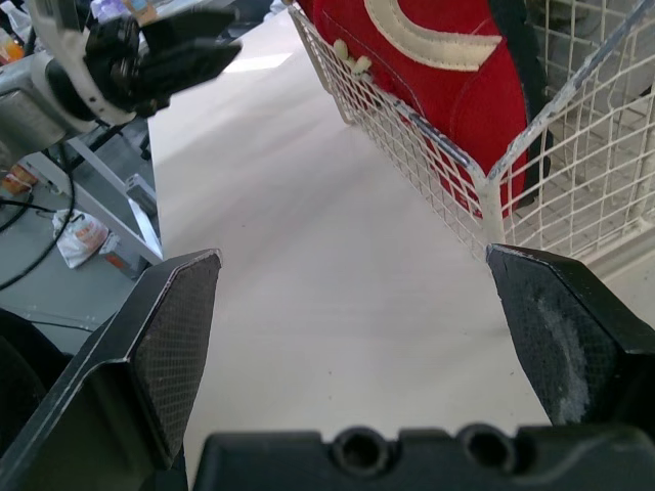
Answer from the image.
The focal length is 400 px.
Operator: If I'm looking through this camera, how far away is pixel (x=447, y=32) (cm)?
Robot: 13.0 centimetres
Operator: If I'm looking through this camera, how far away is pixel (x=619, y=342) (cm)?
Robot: 5.8 centimetres
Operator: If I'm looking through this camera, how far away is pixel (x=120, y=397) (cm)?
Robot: 6.0 centimetres
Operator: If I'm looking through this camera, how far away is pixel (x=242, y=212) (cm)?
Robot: 35.0 centimetres
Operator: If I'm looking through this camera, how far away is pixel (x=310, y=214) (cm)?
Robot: 31.0 centimetres
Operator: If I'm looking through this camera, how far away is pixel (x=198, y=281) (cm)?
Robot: 8.7 centimetres
